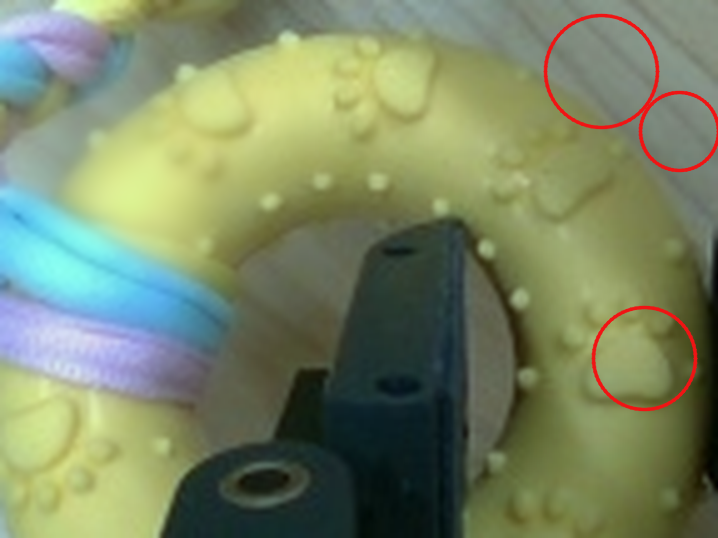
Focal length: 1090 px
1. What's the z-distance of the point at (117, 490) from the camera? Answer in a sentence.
The camera is 3.9 inches from the point at (117, 490).
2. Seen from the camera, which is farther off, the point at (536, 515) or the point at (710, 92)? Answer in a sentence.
The point at (710, 92) is further away.
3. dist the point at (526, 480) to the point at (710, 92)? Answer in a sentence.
My estimate is 2.9 inches.
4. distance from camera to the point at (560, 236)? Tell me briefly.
Approximately 3.9 inches.
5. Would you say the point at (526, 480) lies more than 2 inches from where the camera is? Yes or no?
Yes
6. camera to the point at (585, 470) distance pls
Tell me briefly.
3.7 inches from the camera.
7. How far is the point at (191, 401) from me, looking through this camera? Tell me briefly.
4.2 inches, roughly.
